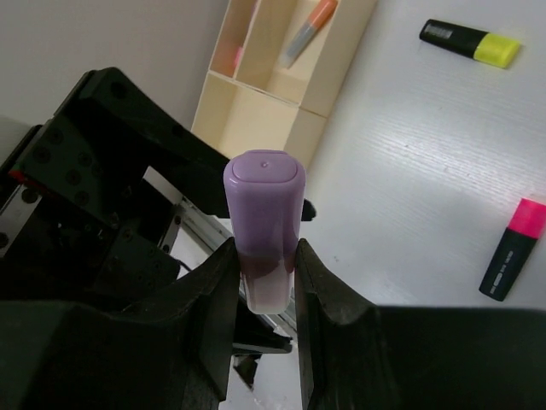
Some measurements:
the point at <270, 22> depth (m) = 0.52
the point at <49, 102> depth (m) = 0.53
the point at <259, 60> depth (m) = 0.54
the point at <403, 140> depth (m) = 0.41
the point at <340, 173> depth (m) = 0.47
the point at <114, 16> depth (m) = 0.54
